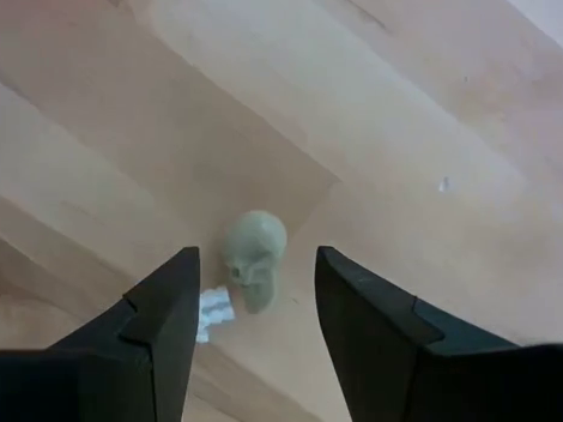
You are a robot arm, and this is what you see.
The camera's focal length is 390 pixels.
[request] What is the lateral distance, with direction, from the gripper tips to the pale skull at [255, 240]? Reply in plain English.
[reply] Just about 1 mm left.
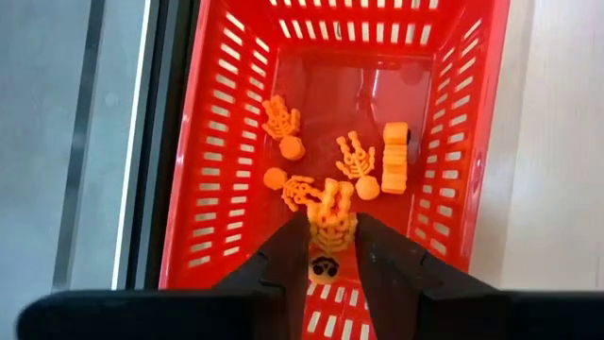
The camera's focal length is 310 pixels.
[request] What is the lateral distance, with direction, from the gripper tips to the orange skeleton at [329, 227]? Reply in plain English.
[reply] Just about 2 mm left.
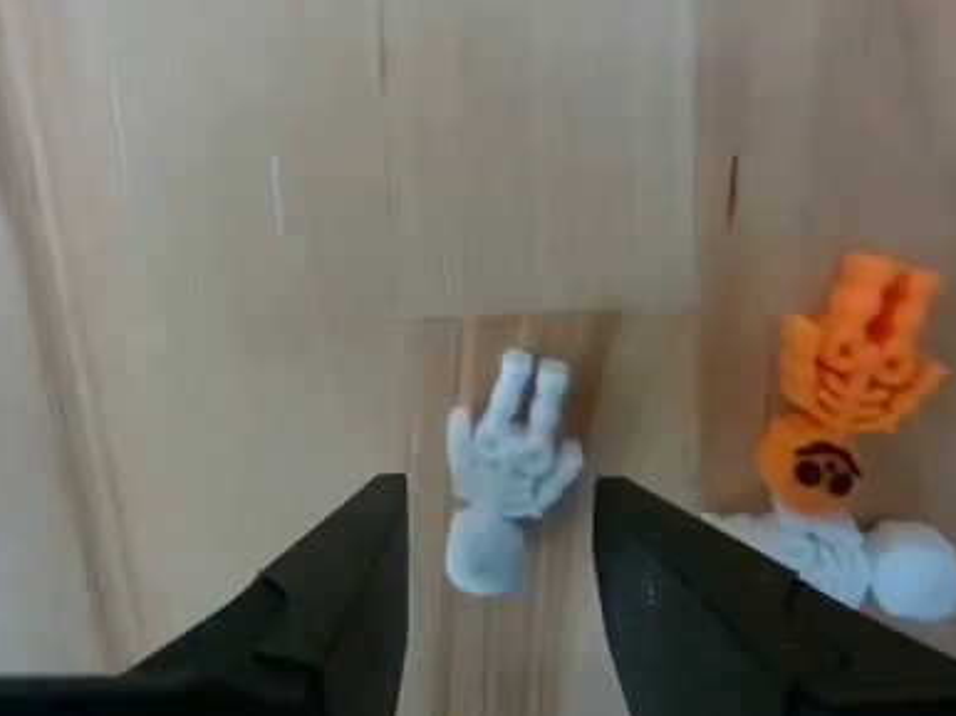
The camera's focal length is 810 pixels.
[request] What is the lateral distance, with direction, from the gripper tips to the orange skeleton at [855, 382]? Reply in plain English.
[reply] Just about 44 mm right.
